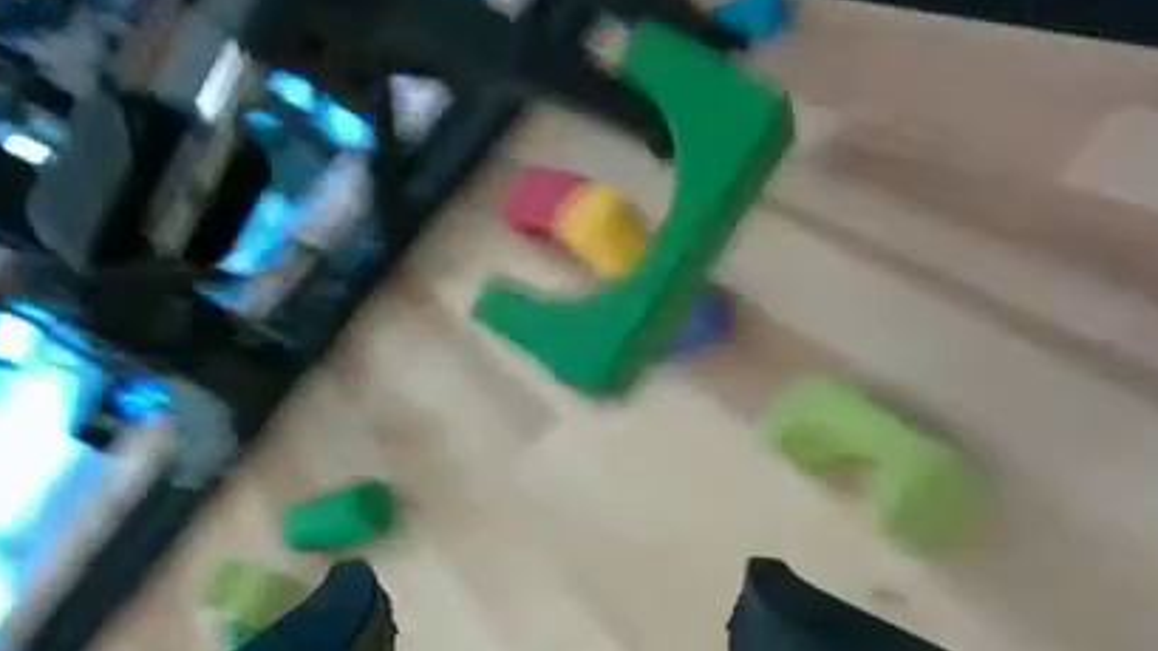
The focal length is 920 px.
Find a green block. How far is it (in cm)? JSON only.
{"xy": [833, 428], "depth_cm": 29.0}
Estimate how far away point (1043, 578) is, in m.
0.255
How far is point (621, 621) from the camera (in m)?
0.348
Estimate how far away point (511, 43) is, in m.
0.163
